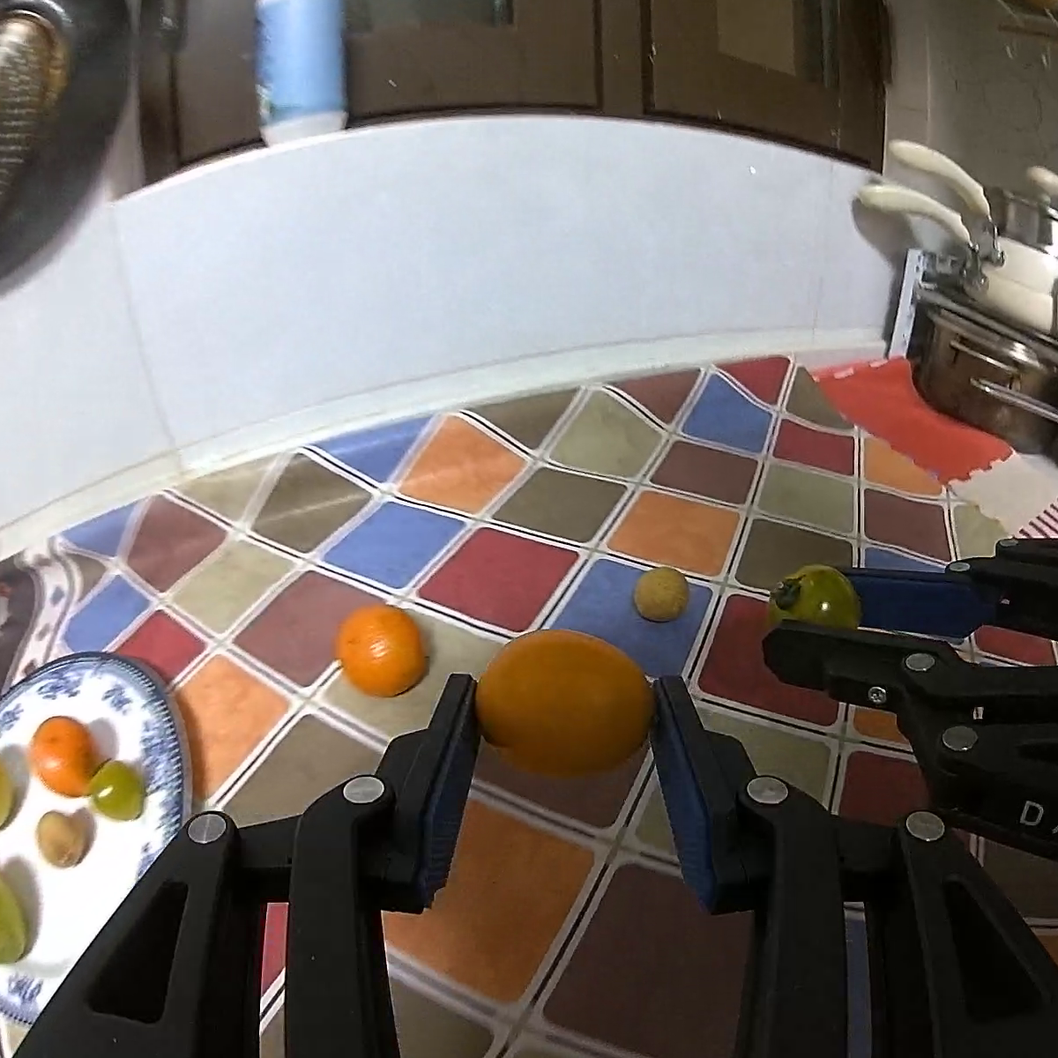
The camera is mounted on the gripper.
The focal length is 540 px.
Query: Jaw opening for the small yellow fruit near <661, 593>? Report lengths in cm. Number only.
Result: 2.6
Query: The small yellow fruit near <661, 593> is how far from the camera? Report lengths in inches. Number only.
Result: 9.9
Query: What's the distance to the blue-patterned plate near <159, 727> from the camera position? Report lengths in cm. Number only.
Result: 19.3
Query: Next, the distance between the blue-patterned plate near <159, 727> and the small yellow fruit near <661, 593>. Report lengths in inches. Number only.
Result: 9.9
